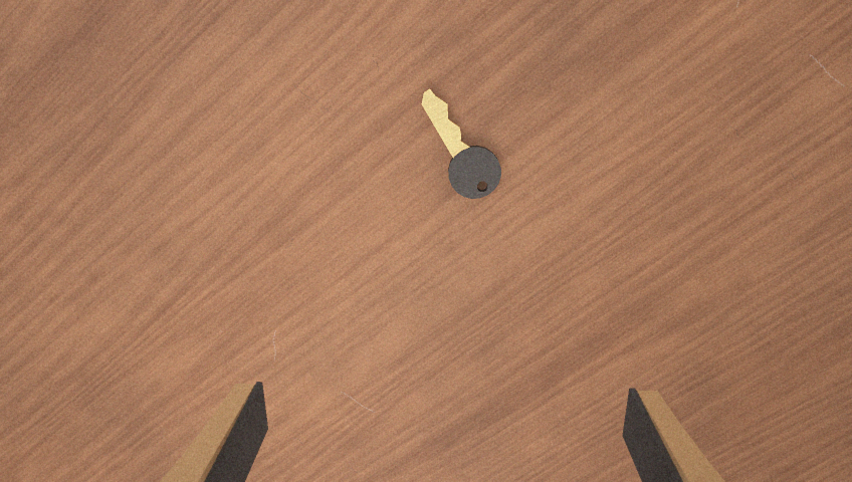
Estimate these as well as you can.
### Please report the distance between the fingertips and the key at (x=464, y=156).
10.7 centimeters

### Follow the gripper's pointing line: does it get within 5 centimeters of the surface at (x=482, y=432)? True or false?
false

### How far must I translate sideways so my jaws align with the surface at (x=345, y=472)?
4.4 centimeters to the left

### How far forward must the end effector still travel before its fingertips draw even with the surface at (x=482, y=432)?
10.4 centimeters

